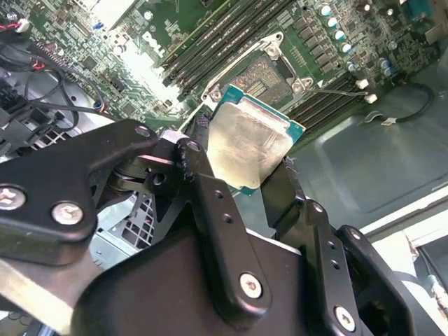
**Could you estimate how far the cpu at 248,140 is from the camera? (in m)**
0.140 metres, roughly.

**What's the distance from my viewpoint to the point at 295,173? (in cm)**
14.2 centimetres or so.

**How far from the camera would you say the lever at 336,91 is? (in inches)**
Maybe 11.4 inches.

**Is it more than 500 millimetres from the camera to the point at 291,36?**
No.

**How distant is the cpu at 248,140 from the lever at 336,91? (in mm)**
About 196 millimetres, straight-line.

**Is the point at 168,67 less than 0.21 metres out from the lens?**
No.

